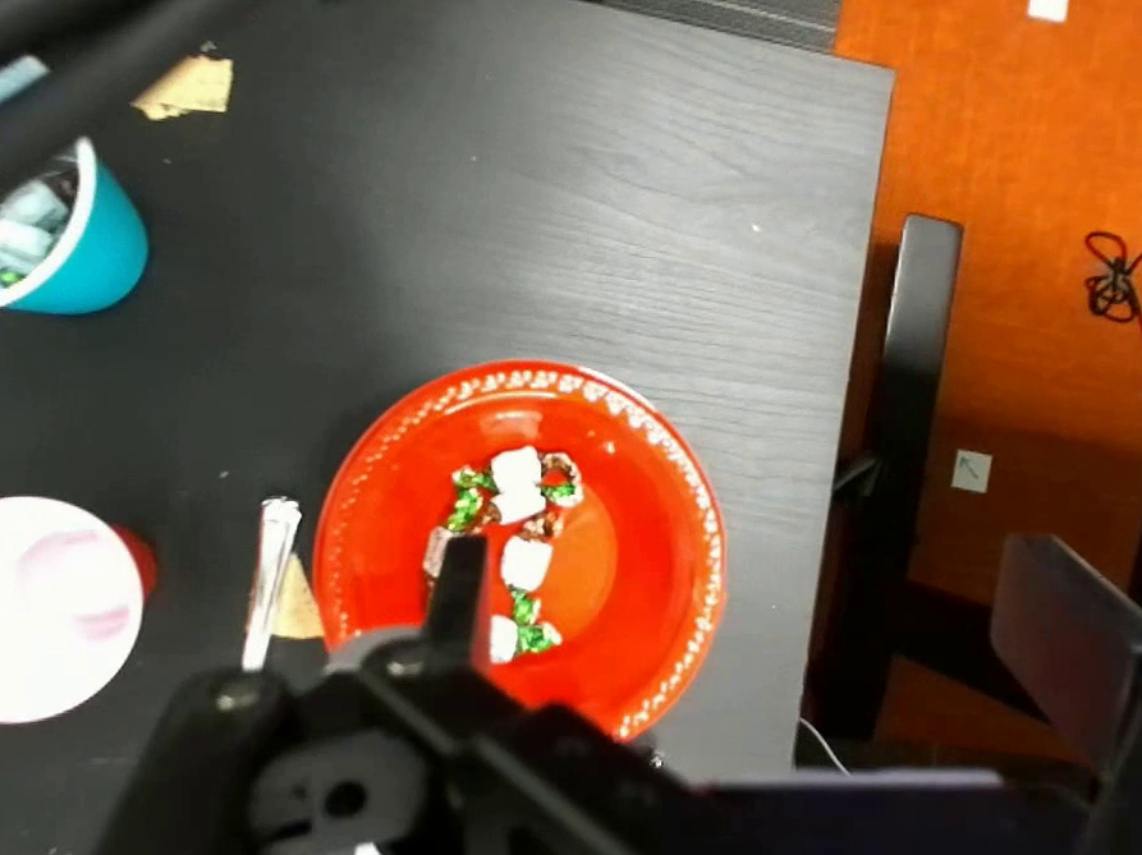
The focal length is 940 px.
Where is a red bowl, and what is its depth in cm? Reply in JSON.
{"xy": [665, 513], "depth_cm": 42.1}
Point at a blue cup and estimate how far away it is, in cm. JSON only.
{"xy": [111, 249], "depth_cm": 36.9}
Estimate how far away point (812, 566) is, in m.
0.473
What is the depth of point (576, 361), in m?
0.455
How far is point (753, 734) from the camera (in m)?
0.472
